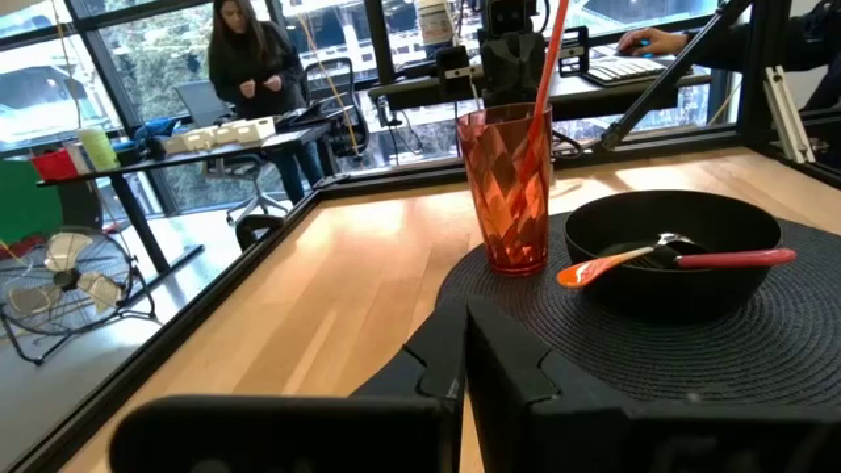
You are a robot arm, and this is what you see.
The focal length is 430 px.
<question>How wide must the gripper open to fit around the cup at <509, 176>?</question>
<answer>about 3.0 in</answer>
